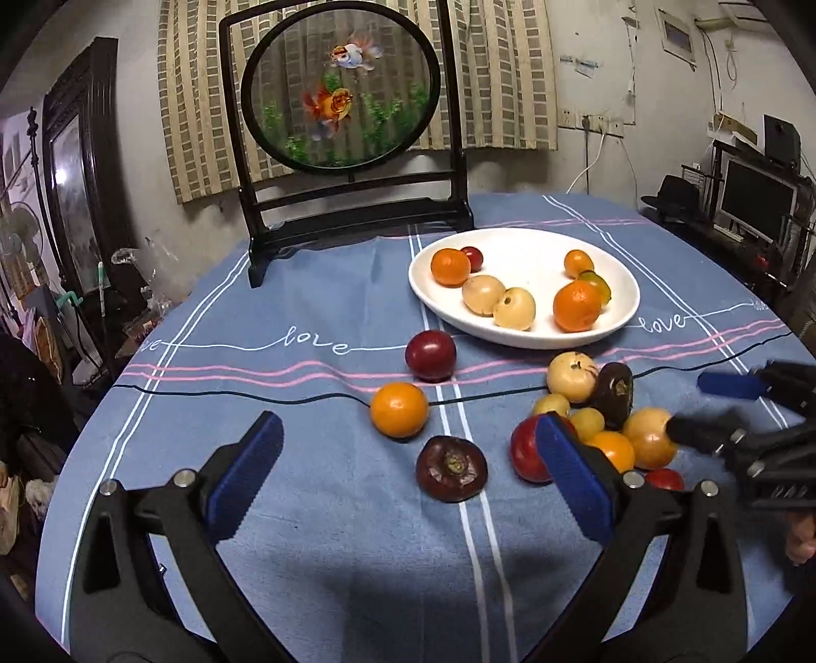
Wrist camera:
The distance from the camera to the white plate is two hundred twenty-three millimetres.
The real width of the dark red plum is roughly thirty-nine millimetres.
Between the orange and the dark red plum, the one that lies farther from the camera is the dark red plum.
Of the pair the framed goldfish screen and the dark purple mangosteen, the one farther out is the framed goldfish screen.
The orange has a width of thirty-eight millimetres.
